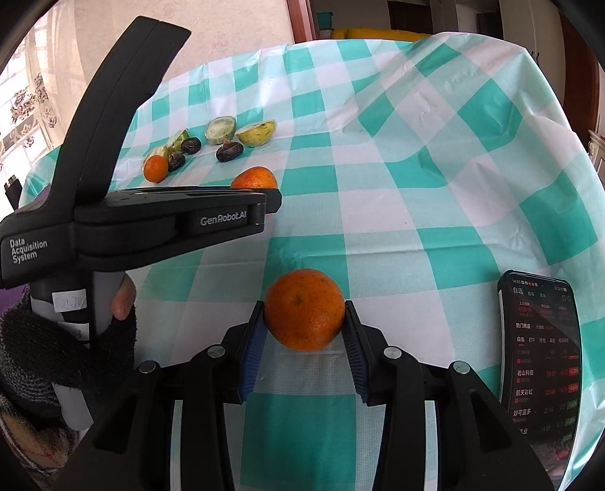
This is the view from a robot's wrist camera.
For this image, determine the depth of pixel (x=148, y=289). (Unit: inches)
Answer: 6.5in
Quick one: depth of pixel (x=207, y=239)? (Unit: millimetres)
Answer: 83mm
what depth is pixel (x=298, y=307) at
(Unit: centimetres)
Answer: 9.9cm
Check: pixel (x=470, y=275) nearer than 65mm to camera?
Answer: No
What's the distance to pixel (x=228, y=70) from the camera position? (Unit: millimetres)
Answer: 377mm
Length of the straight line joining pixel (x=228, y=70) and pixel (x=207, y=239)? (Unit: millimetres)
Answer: 489mm
